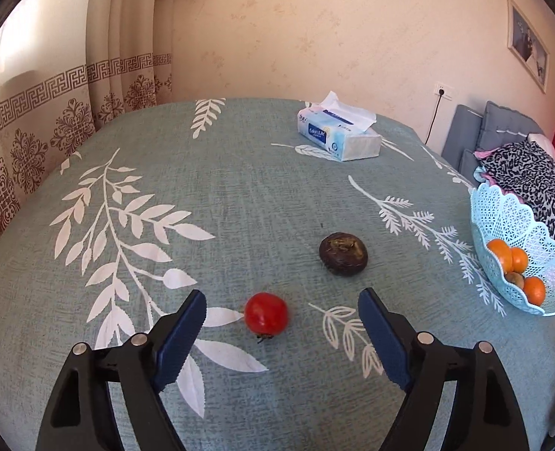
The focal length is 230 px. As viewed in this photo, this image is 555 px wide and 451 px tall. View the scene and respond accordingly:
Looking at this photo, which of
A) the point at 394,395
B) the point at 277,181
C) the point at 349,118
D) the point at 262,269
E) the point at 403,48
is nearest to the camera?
the point at 394,395

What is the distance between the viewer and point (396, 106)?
106.2 centimetres

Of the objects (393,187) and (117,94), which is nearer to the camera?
(393,187)

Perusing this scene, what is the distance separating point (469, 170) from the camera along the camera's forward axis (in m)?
1.066

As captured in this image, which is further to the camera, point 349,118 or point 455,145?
point 455,145

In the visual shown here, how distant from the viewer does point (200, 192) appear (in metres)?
0.243

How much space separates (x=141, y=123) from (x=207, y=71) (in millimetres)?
698

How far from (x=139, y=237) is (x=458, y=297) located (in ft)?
1.027

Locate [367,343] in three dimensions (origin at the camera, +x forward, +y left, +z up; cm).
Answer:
(14.0, -6.3, -8.4)

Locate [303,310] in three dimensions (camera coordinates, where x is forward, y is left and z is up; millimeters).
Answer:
(158, -19, -61)

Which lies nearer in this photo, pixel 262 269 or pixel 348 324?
pixel 348 324

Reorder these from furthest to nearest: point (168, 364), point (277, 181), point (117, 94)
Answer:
point (117, 94), point (277, 181), point (168, 364)

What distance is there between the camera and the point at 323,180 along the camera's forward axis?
280 millimetres

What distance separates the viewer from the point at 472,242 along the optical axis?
0.758 feet

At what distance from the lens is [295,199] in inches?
9.87

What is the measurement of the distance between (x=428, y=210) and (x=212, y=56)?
1048mm

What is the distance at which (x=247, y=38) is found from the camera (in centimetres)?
77.9

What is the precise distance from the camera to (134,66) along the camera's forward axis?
491 mm

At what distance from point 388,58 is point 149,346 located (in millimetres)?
1369

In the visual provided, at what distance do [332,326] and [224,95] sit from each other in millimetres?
1093

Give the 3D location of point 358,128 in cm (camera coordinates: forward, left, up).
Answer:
(31.7, -12.4, 15.0)

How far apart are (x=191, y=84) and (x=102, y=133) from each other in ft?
2.346

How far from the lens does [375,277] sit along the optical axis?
0.603ft
